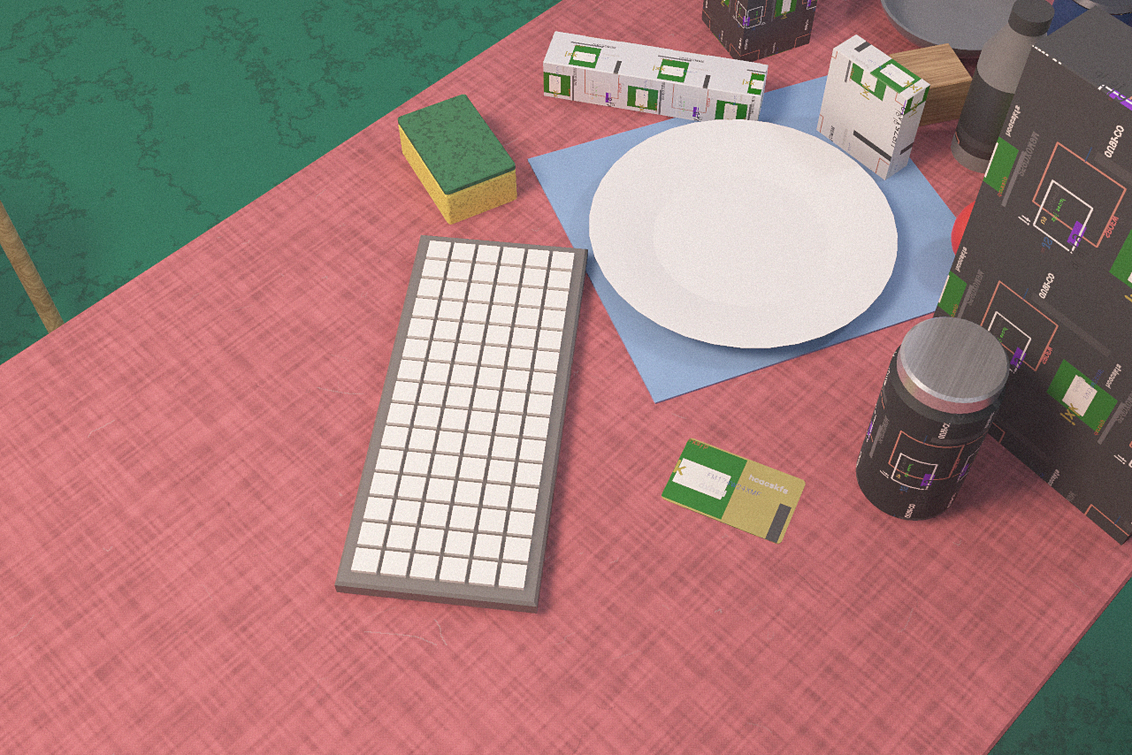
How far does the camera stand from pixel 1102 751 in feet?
5.637

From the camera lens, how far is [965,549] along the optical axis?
2.779 ft

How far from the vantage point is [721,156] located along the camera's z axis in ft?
3.426

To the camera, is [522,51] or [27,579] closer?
[27,579]

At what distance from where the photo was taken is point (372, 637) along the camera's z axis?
812 millimetres

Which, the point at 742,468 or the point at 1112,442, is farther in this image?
the point at 742,468

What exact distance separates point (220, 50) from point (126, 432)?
1.826 m

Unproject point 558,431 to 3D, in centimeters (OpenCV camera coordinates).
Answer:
(-0.5, 3.7, 88.3)

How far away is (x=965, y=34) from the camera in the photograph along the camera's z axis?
1143 millimetres

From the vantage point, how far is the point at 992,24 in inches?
45.33

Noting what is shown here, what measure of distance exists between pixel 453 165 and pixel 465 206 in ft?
0.108

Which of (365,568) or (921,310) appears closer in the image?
(365,568)

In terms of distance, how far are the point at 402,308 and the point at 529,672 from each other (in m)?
0.295

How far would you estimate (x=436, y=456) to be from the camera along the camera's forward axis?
2.849 feet

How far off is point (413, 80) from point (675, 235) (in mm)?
1616

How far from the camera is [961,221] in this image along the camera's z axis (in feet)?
3.140

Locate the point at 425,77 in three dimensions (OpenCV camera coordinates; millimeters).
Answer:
(-273, -586, 2505)
